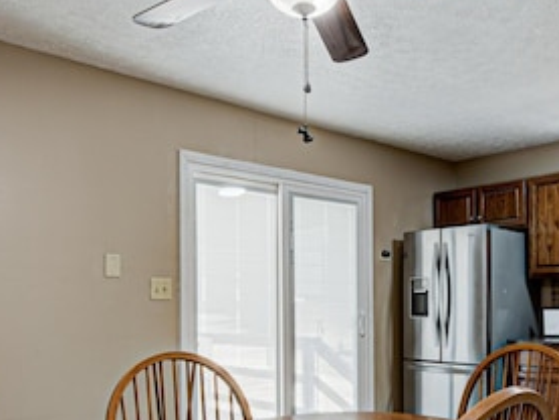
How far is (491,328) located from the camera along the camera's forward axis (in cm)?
400

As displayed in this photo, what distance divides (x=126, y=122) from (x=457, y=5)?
183cm

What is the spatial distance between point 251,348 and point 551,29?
96.1 inches

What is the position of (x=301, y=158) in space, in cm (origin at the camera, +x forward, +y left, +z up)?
(424, -17, 33)

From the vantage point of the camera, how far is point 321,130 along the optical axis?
14.5ft

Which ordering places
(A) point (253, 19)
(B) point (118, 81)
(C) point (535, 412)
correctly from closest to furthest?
(C) point (535, 412), (A) point (253, 19), (B) point (118, 81)

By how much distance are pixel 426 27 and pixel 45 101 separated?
1855 mm

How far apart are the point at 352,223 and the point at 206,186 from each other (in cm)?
121

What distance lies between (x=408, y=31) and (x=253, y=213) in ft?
5.29

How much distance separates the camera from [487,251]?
13.4 ft

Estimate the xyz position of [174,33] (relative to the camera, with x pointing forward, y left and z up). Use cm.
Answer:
(297, 45, 78)

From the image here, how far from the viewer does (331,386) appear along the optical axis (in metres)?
4.20

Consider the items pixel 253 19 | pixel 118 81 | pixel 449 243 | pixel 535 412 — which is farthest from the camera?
pixel 449 243

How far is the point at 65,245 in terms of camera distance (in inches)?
126

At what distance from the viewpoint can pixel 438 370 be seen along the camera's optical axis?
166 inches

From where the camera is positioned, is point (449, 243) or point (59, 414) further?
point (449, 243)

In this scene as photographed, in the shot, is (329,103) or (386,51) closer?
(386,51)

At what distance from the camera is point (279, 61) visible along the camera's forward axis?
3.23 m

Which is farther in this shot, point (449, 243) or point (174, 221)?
point (449, 243)

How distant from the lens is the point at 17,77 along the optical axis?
3.18m

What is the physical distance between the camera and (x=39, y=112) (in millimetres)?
3224

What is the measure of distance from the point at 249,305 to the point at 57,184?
1306 millimetres

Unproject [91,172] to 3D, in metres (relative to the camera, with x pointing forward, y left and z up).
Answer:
(3.34, 0.93, 0.17)
